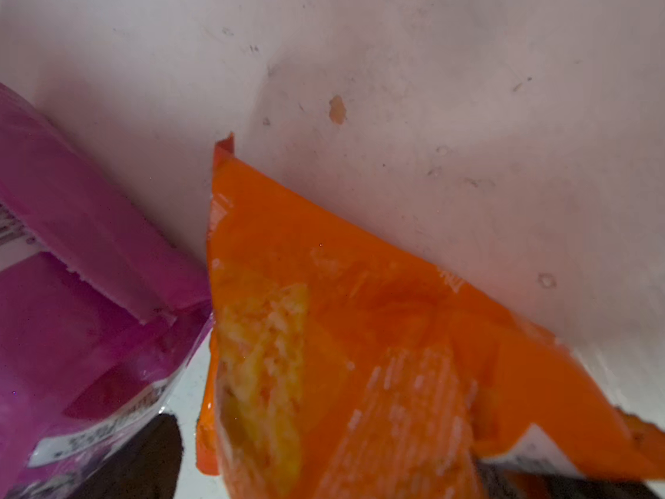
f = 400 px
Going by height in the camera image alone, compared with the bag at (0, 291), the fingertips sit lower.
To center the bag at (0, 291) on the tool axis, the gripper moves 9.3 cm to the left and 2.1 cm up.
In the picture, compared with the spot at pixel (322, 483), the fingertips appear higher.
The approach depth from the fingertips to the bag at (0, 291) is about 2.5 cm.
